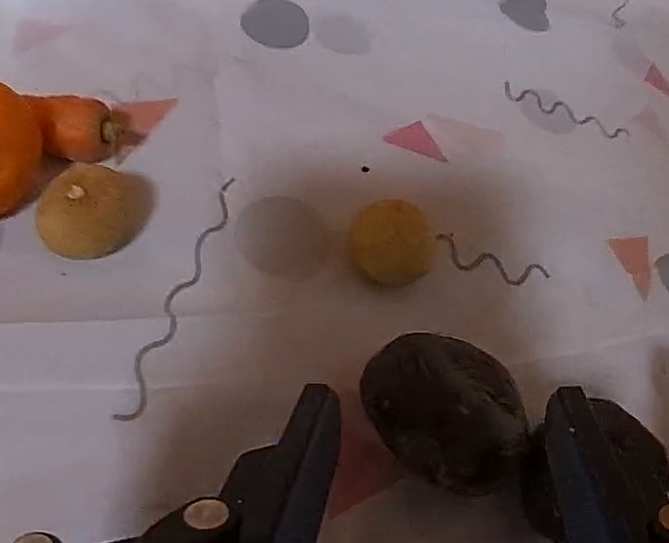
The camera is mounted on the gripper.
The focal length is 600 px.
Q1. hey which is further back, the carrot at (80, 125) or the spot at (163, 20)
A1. It would be the spot at (163, 20).

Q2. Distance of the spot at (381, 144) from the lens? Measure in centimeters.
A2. The spot at (381, 144) sits about 21.7 cm away.

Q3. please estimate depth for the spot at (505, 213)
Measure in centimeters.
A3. I'd estimate 21.1 cm.

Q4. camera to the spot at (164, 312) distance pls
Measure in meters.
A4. Looks like 0.159 m.

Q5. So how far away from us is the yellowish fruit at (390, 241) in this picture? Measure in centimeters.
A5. 17.2 cm.

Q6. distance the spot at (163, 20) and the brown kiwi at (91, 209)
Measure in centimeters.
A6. That's roughly 11.8 cm.

